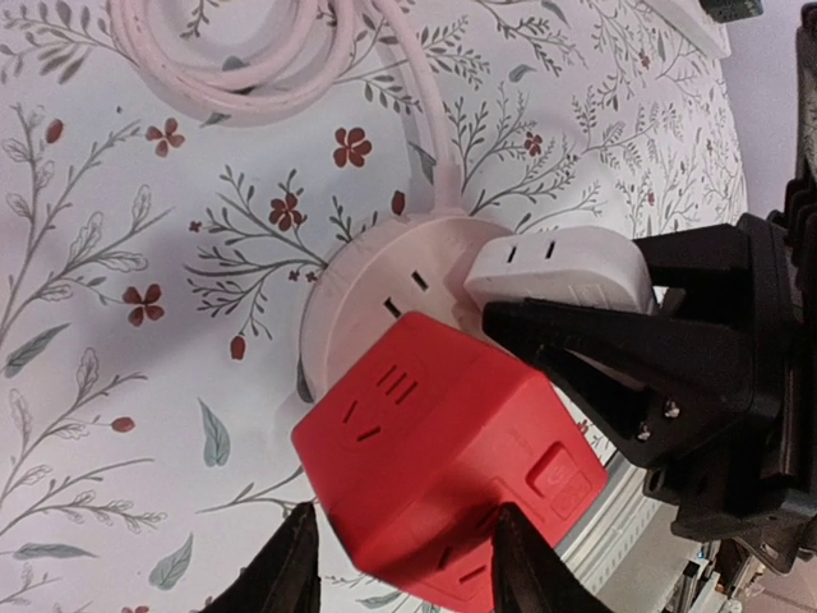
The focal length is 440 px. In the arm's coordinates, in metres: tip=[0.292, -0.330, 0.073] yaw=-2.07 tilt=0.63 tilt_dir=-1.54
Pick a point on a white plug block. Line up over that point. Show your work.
White plug block: pixel (580, 267)
Going straight down, the gripper lands at: (406, 525)
Offset right in the image ≈ 0.048 m
Offset up in the image ≈ 0.059 m
Image right, in the arm's axes = (cos(yaw), sin(yaw)) = (cos(-2.07), sin(-2.07)) = (-0.479, -0.878)
Image up, in the arm's axes = (-sin(yaw), cos(yaw)) = (0.878, -0.479)
Move = offset right · image right + offset up · image up = 0.048 · (-0.479, -0.878) + 0.059 · (0.878, -0.479) = (0.029, -0.070) m
Target = tip + move = (0.292, -0.330) + (0.029, -0.070) = (0.321, -0.400) m
Length of the move = √(0.029² + (-0.070)²) = 0.076 m
Lined up before moving (within 0.02 m)? 0.076 ≥ 0.02, so no
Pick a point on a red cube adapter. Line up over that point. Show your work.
Red cube adapter: pixel (438, 431)
Going straight down, the gripper lands at: (406, 525)
Offset right in the image ≈ 0.007 m
Offset up in the image ≈ 0.024 m
Image right, in the arm's axes = (cos(yaw), sin(yaw)) = (cos(-2.07), sin(-2.07)) = (-0.479, -0.878)
Image up, in the arm's axes = (-sin(yaw), cos(yaw)) = (0.878, -0.479)
Move = offset right · image right + offset up · image up = 0.007 · (-0.479, -0.878) + 0.024 · (0.878, -0.479) = (0.018, -0.018) m
Target = tip + move = (0.292, -0.330) + (0.018, -0.018) = (0.310, -0.348) m
Length of the move = √(0.018² + (-0.018)²) = 0.025 m
Lined up before moving (within 0.02 m)? 0.025 ≥ 0.02, so no
